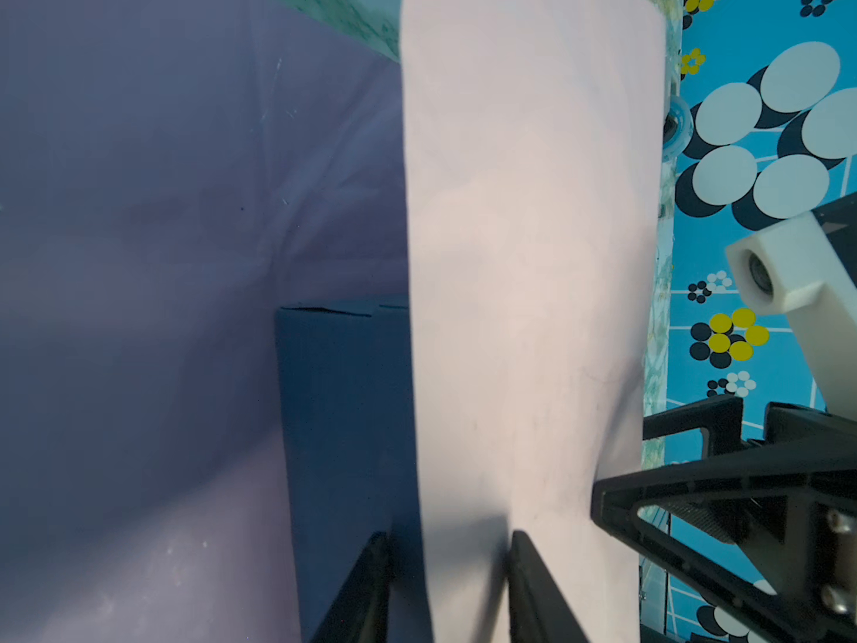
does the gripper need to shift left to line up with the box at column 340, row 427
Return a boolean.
True
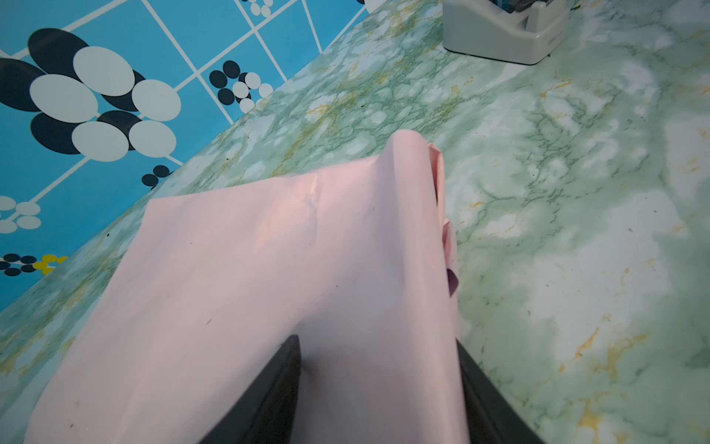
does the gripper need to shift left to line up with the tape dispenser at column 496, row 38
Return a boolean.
False
